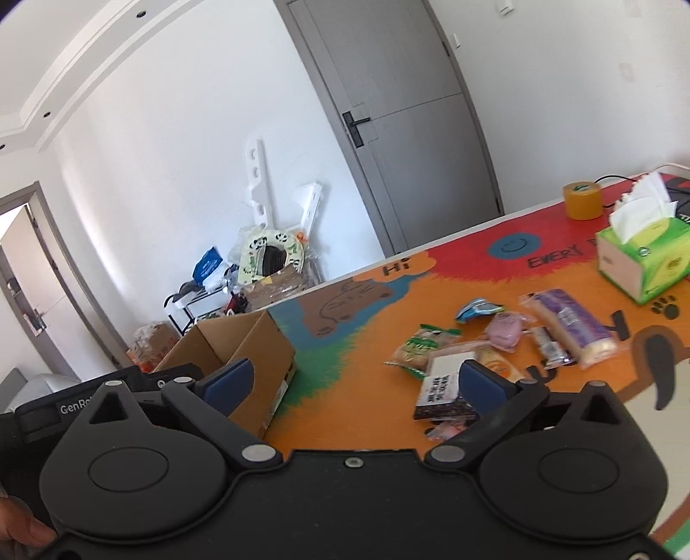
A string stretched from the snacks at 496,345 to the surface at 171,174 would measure 2209 millimetres.
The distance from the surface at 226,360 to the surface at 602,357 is 500 millimetres.
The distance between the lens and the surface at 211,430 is 62 millimetres.
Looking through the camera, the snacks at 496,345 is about 306 millimetres away.
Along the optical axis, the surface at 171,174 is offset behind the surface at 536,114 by 793 millimetres.
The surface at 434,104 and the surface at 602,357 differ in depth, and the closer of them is the surface at 602,357.
